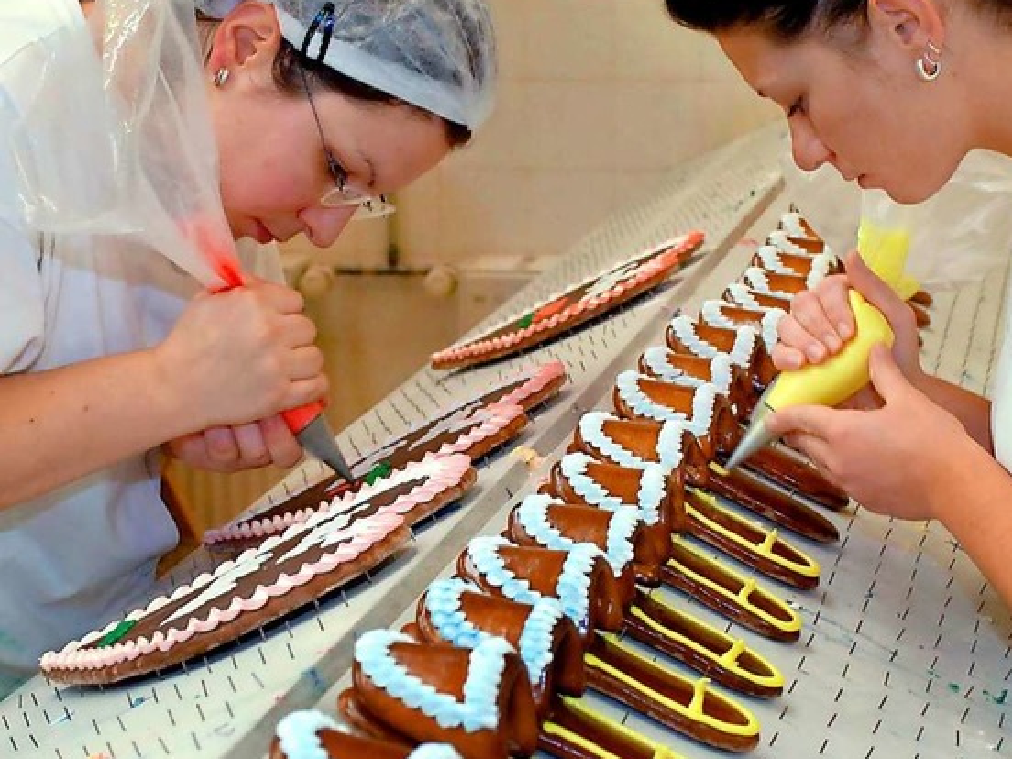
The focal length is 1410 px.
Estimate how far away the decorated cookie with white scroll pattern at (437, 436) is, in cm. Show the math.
Edge pixels: (207, 546), (565, 368)
Physical size ≈ 37.3 cm
Size in pixels = √((565 - 207)² + (546 - 368)²) = 400 px
Distance = focal length · physical size / size in pixels = 1410 · 37.3 / 400 = 131.5 cm
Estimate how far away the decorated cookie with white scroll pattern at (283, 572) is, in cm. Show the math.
Edge pixels: (57, 684), (472, 462)
Physical size ≈ 33.6 cm
Size in pixels = √((472 - 57)² + (684 - 462)²) = 471 px
Distance = focal length · physical size / size in pixels = 1410 · 33.6 / 471 = 100.6 cm
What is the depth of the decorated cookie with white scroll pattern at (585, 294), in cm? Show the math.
Edge pixels: (432, 368), (705, 236)
Physical size ≈ 37.7 cm
Size in pixels = √((705 - 432)² + (368 - 236)²) = 303 px
Distance = focal length · physical size / size in pixels = 1410 · 37.7 / 303 = 175.4 cm
